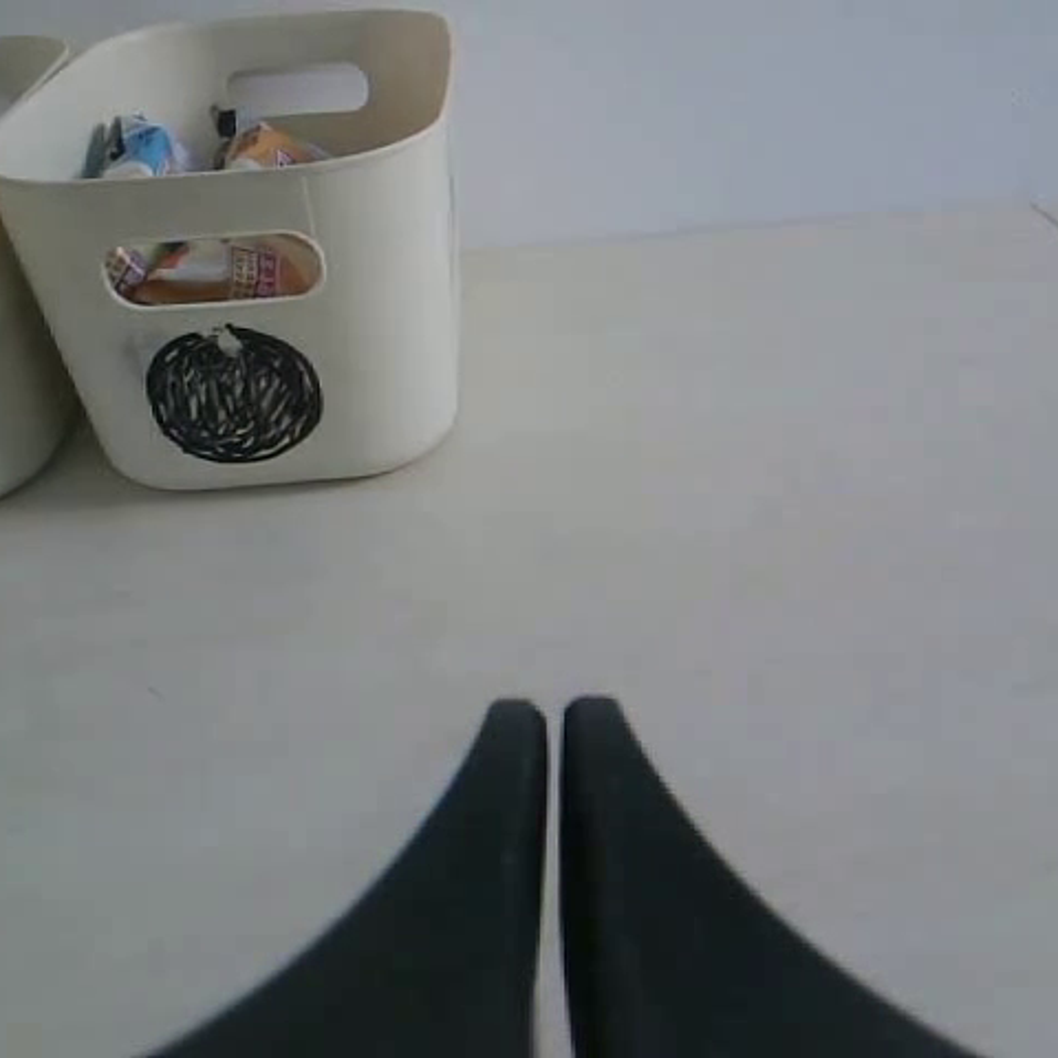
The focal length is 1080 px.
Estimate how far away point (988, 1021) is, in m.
0.267
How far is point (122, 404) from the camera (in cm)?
44.1
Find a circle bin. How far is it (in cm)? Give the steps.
Location: (329, 380)
Opposite edges: (27, 269), (453, 235)
Span in the image = sqrt((453 - 27)^2 + (269 - 235)^2) = 427 px
Physical span ≈ 16.1 cm
Distance = focal length * physical span / span in the image = 1080 * 16.1 / 427 = 40.7 cm
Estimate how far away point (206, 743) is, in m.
0.355
